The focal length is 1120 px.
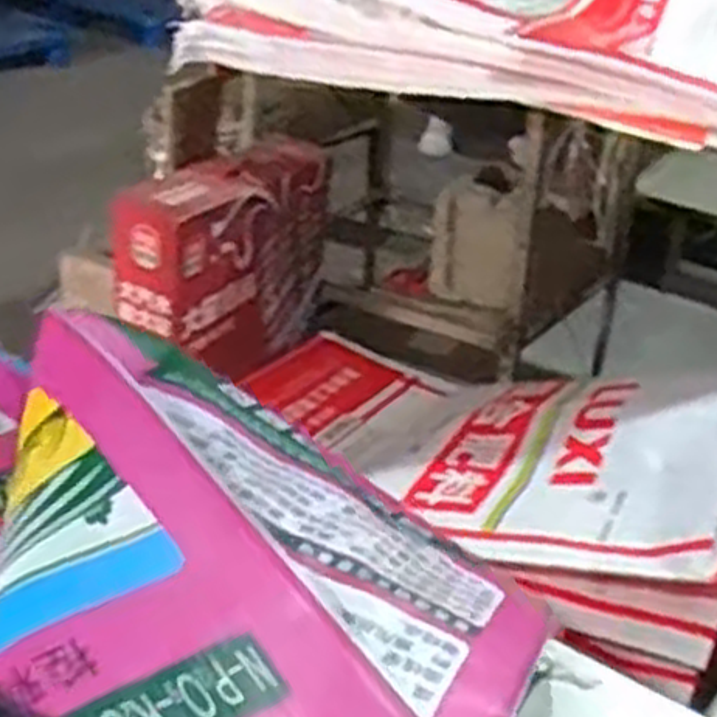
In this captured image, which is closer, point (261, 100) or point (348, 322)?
point (261, 100)

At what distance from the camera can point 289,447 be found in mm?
761

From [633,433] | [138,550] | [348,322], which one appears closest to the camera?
[138,550]

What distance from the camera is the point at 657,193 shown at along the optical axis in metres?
2.42

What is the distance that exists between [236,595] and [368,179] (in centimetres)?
173.8

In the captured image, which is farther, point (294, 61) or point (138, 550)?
point (294, 61)

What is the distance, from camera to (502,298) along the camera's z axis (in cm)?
175.4

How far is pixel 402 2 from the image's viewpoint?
5.510 ft

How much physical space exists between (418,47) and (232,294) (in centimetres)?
44.7

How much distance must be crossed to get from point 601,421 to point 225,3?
837 millimetres

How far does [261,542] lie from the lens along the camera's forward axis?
0.63 m

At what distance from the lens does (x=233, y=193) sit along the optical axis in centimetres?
158.7

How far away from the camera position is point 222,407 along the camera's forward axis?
0.76 m

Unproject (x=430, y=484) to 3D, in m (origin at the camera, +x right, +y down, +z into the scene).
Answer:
(0.096, 0.168, 1.476)

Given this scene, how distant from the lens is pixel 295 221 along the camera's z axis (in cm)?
174.9

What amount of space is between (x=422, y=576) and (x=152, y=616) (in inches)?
6.79

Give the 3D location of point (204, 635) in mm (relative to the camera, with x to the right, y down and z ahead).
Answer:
(-75, 135, 549)

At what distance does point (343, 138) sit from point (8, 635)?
1.62m

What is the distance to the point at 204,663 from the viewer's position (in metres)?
0.53

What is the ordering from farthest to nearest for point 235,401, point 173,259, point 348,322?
point 348,322 → point 173,259 → point 235,401

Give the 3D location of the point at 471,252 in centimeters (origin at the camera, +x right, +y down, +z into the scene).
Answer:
(18.0, -16.9, 179.0)

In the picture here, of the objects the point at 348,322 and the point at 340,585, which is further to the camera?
the point at 348,322

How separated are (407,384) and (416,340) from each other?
15.17 inches
